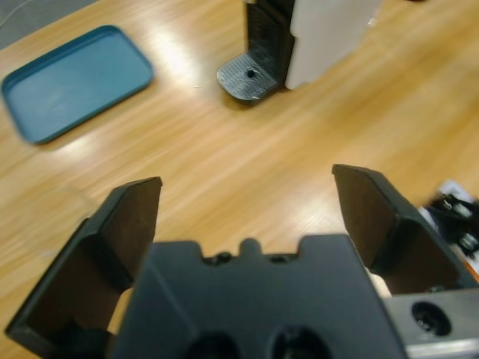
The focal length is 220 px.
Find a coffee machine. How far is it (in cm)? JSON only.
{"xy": [314, 37], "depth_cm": 30.9}
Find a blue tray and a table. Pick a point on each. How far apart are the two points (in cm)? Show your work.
Blue tray: pixel (75, 78), depth ≈ 38.1 cm
Table: pixel (248, 157), depth ≈ 35.0 cm
Offset across the image ≈ 33.3 cm
Depth offset = 38.1 − 35.0 = 3.1 cm
Straight-line distance = √(offset across the image² + depth offset²) = √(33.3² + 3.1²) = 33.4 cm
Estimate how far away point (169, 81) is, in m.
0.388
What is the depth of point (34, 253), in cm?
29.5
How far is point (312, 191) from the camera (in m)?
0.336
